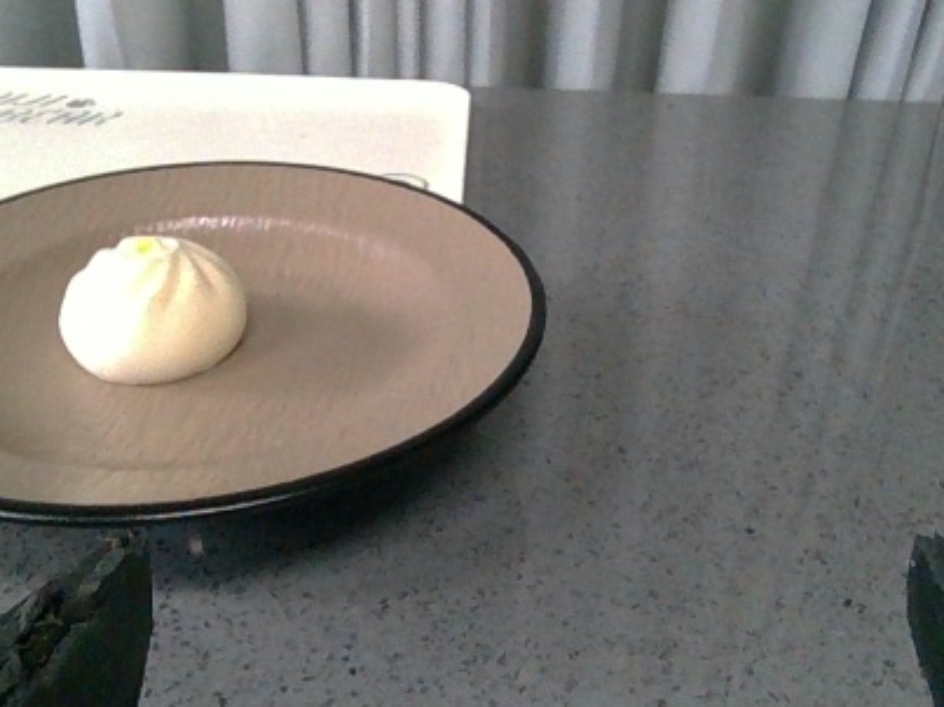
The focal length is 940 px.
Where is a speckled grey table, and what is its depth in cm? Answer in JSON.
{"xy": [785, 368], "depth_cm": 36.9}
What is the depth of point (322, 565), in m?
0.266
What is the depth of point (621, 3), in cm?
71.2
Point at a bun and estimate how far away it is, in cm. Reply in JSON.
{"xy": [155, 310], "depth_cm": 29.0}
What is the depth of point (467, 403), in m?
0.253
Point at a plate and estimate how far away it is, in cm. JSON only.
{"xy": [366, 368], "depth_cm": 31.2}
